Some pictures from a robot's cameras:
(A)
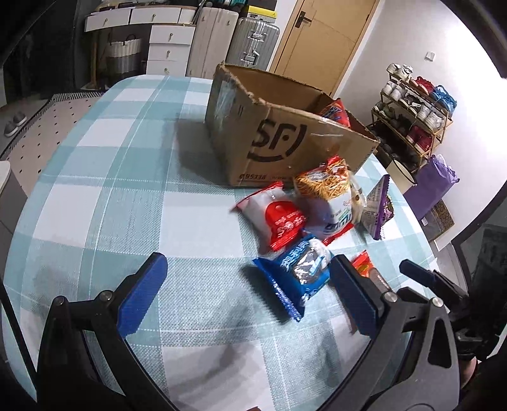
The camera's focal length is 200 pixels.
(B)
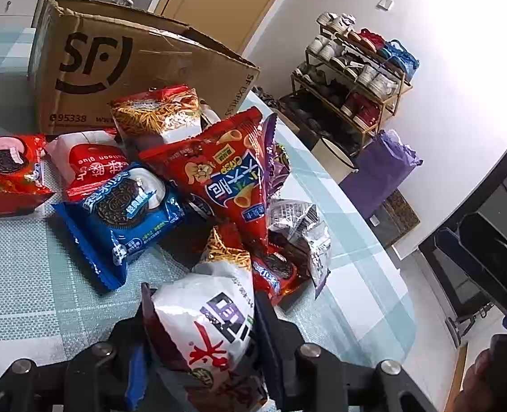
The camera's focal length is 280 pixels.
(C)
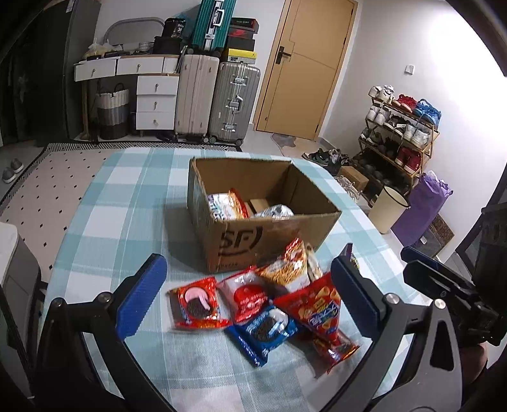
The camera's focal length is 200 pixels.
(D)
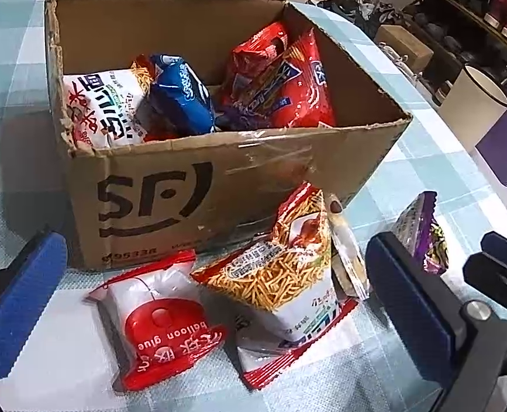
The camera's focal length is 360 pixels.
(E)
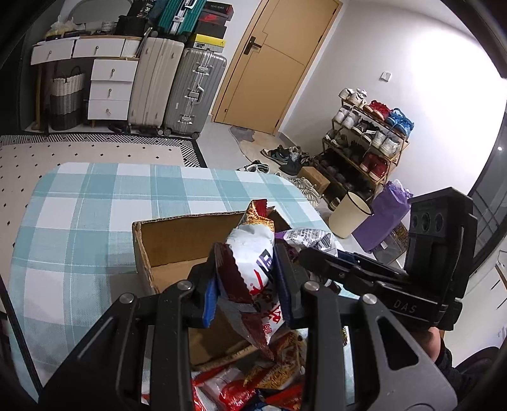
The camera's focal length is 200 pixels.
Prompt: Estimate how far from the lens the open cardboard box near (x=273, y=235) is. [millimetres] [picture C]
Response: 248 mm

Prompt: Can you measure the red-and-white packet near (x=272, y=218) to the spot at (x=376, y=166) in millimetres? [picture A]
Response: 409 mm

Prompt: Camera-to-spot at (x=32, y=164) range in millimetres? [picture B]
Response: 121 mm

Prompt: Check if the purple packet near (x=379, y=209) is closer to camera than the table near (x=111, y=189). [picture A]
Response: no

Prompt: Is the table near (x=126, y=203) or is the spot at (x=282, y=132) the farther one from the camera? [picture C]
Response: the spot at (x=282, y=132)

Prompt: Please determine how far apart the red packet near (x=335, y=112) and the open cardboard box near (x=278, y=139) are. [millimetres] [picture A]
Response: 110 mm

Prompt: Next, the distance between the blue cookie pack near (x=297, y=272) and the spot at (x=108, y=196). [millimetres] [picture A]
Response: 197 mm

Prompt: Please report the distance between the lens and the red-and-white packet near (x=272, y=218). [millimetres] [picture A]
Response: 181 mm

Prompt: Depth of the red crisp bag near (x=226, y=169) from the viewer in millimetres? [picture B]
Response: 162 mm

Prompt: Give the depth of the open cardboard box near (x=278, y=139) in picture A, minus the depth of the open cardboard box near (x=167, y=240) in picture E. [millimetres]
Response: -34 mm

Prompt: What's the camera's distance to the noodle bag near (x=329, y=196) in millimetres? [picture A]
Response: 178 mm

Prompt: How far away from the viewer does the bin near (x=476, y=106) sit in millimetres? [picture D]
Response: 1073 mm

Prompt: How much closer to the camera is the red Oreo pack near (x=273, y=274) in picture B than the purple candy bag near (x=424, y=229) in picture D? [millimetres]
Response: 46 mm

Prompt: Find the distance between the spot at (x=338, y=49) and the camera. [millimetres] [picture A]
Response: 1585 mm

